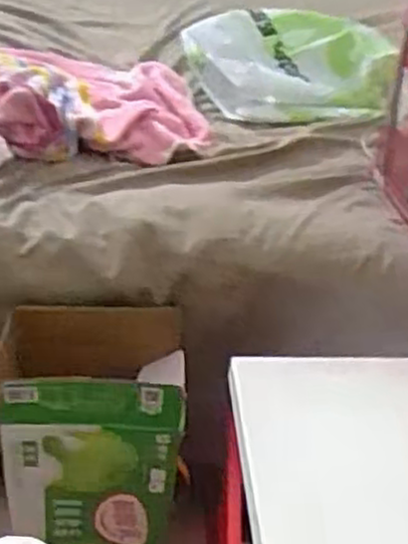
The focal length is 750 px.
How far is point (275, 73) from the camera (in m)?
1.077
